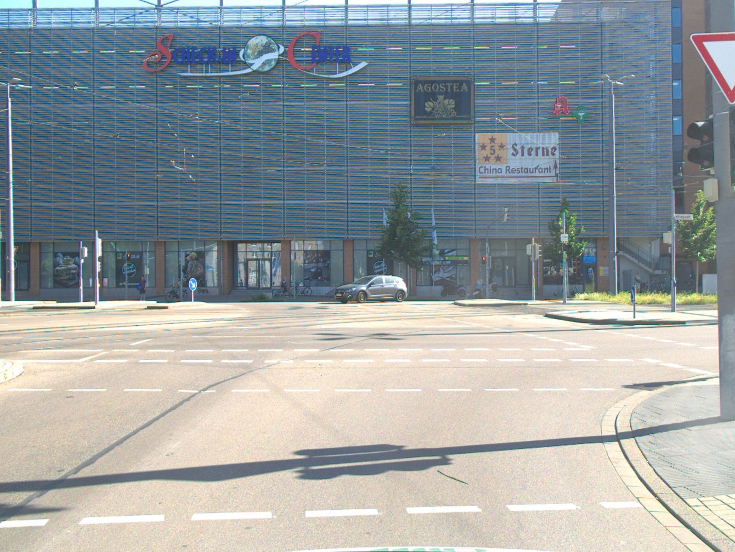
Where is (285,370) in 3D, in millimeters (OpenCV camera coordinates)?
(-1286, 1422, 11743)

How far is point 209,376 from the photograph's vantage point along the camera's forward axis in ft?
36.5

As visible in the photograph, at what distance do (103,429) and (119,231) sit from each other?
59163 millimetres

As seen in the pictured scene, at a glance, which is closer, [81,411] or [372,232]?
[81,411]

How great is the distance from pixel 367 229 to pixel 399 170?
17.8ft

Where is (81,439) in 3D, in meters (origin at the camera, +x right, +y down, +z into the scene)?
(-2.63, 1.43, 6.93)

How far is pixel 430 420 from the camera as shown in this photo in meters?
7.95

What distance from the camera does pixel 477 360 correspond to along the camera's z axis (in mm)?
13122

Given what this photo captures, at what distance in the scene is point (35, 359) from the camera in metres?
13.0

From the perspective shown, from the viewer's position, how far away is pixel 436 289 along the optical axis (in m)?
62.8

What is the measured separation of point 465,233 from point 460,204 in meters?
2.39

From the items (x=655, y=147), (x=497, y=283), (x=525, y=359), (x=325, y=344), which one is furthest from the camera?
(x=655, y=147)

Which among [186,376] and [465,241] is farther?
[465,241]

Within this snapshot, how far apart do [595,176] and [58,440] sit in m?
59.9

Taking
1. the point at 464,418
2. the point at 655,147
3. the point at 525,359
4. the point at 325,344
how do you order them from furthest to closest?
the point at 655,147, the point at 325,344, the point at 525,359, the point at 464,418

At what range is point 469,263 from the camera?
6275 cm

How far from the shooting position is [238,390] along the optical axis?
32.4 feet

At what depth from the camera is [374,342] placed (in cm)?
1620

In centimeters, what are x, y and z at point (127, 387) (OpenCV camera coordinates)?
(-320, 141, 1002)

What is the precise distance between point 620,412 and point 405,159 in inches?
2173

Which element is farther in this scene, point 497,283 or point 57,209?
point 57,209

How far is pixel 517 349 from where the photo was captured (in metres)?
15.0

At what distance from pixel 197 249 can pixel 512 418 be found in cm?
5807
